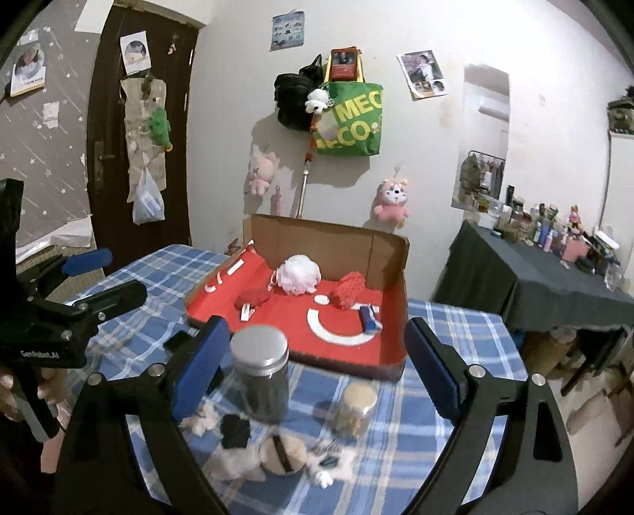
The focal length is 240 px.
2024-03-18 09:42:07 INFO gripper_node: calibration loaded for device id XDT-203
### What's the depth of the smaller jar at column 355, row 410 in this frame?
20.4cm.

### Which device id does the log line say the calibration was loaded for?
The calibration was loaded for device id XDT-203.

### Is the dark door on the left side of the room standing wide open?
No, the dark door is closed.

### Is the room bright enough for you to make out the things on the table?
Yes, the room is well lit and the things on the table are easy to make out.

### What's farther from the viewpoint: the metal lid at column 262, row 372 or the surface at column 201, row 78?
The surface at column 201, row 78.

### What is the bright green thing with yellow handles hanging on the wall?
A tote bag

